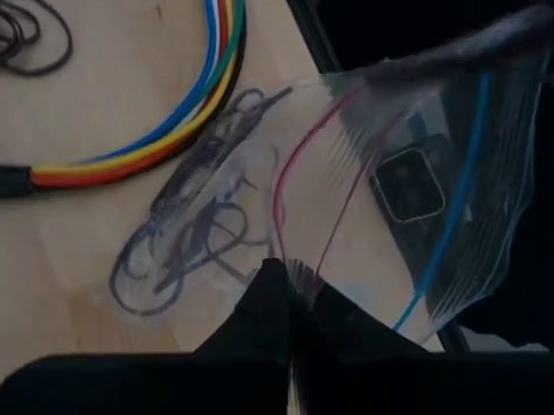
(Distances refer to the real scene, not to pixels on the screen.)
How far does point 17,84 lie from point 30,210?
71mm

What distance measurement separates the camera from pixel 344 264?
251 millimetres

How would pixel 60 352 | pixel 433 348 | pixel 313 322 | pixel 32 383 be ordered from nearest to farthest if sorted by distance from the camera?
1. pixel 32 383
2. pixel 313 322
3. pixel 60 352
4. pixel 433 348

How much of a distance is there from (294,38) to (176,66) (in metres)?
0.094

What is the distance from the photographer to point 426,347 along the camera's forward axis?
0.850 ft

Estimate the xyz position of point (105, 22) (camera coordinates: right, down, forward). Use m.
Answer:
(-0.104, -0.113, 0.221)

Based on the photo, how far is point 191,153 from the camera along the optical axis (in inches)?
8.81

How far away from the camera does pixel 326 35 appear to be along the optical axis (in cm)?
28.7

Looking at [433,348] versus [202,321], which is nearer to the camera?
[202,321]

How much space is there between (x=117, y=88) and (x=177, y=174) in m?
0.062

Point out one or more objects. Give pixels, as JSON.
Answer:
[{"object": "clear zip bag", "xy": [404, 197]}, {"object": "red seal strip", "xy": [281, 231]}]

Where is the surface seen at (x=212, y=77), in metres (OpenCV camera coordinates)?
(-0.040, -0.081, 0.232)

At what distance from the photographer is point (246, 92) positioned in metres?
0.248

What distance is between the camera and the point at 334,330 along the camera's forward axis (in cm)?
6.6

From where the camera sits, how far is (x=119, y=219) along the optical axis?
0.199 meters

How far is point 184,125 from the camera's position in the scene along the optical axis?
0.219 meters

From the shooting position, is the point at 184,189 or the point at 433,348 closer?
the point at 184,189

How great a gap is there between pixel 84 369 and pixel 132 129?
200 millimetres
